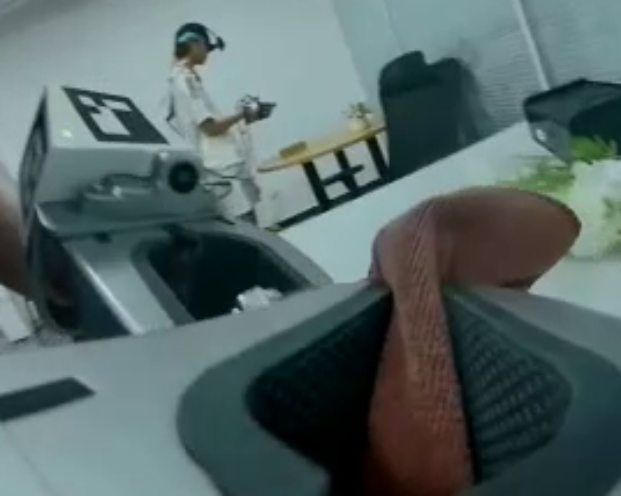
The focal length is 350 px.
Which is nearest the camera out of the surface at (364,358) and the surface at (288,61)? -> the surface at (364,358)
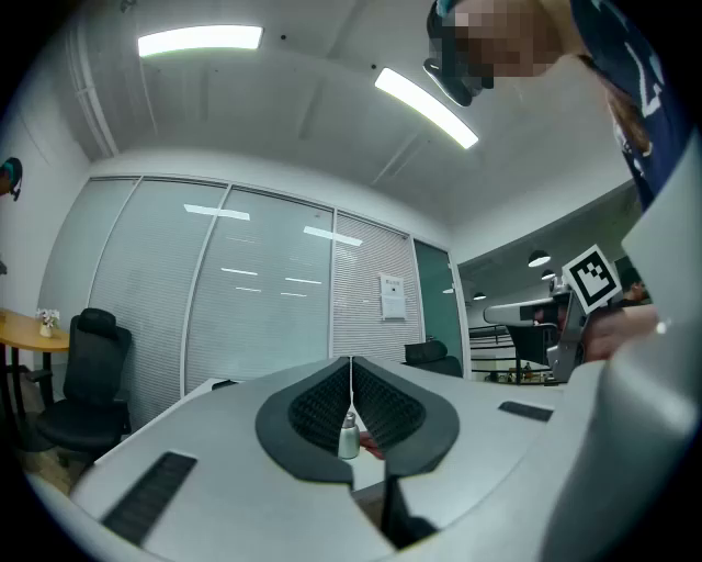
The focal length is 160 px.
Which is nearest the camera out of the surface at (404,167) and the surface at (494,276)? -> the surface at (404,167)
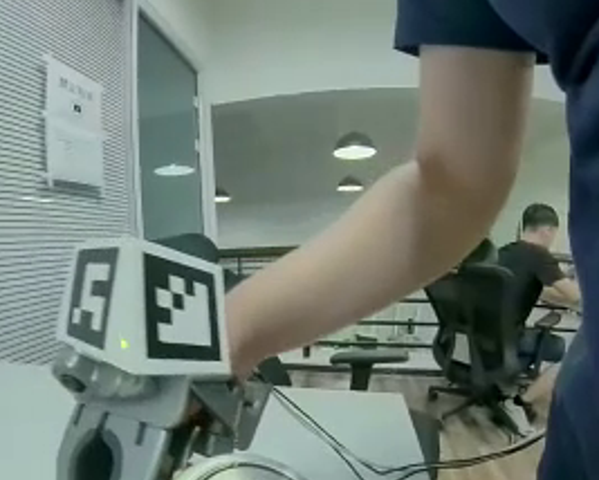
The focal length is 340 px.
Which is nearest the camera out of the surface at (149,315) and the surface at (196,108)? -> the surface at (149,315)
